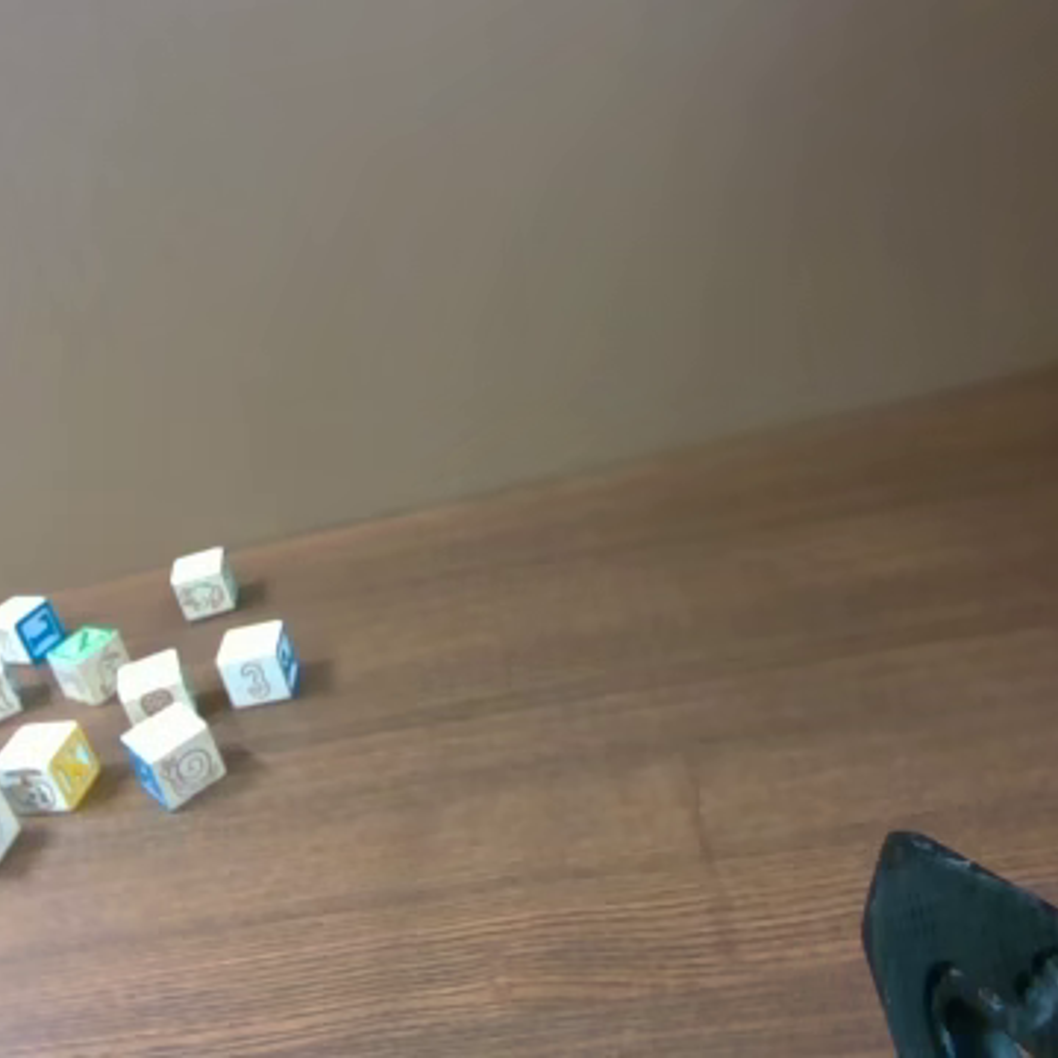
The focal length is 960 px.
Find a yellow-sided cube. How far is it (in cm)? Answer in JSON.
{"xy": [48, 765], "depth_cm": 41.8}
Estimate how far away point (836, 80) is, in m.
0.525
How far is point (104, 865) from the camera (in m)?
0.390
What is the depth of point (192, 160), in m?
0.544
